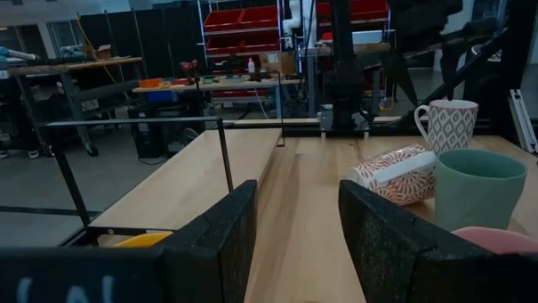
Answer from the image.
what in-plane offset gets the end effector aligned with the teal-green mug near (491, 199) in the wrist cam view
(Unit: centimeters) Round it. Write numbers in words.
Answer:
twenty-two centimetres right, ten centimetres down
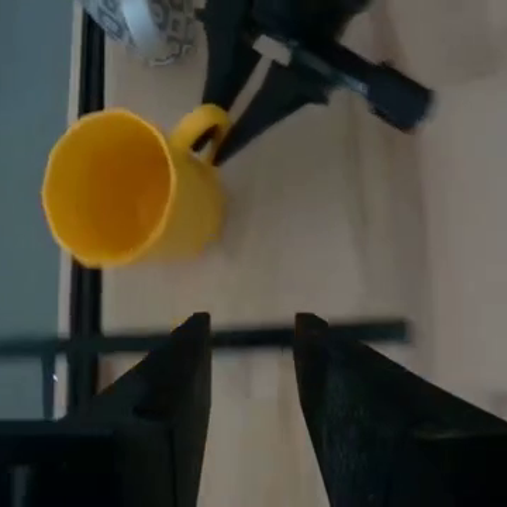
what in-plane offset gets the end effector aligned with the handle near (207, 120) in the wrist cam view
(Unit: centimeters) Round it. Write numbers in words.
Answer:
two centimetres left, four centimetres up
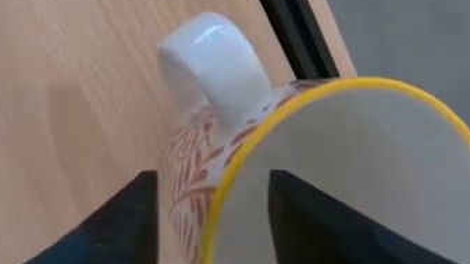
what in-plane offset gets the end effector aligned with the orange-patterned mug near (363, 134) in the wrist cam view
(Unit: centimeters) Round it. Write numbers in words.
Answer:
four centimetres right, zero centimetres up
